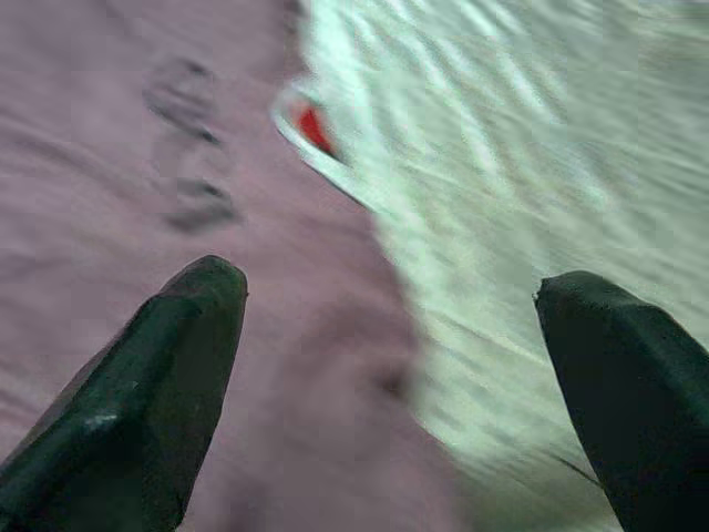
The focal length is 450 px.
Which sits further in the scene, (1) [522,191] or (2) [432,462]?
(1) [522,191]

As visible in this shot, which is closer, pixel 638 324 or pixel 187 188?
pixel 638 324

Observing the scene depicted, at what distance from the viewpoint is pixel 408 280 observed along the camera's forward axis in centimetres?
26.0

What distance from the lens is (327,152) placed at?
29.8 centimetres

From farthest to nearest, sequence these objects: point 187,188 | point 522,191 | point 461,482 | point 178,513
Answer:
1. point 522,191
2. point 187,188
3. point 461,482
4. point 178,513

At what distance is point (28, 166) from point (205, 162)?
11.3cm

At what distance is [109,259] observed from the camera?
22.7cm

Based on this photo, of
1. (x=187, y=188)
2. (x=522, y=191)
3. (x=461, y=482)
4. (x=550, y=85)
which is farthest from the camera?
(x=550, y=85)

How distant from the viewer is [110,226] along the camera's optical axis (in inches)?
9.64

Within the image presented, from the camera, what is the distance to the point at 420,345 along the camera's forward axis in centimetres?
23.4

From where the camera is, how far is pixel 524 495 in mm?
199

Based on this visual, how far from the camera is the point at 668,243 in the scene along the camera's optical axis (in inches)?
10.90

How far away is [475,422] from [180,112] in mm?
267

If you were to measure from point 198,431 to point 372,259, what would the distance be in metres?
0.191

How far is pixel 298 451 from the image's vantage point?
0.641 feet

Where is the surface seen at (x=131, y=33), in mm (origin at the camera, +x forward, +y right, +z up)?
(389, -194, 197)

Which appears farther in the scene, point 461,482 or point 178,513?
point 461,482

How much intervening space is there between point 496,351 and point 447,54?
302 mm

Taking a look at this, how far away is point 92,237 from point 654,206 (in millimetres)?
342

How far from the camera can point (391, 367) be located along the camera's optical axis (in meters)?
0.225

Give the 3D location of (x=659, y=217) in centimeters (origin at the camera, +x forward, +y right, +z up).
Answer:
(29.0, 19.6, 2.8)

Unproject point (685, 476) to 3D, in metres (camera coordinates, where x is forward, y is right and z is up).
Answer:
(0.060, 0.044, -0.028)

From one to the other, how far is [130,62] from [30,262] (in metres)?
0.202
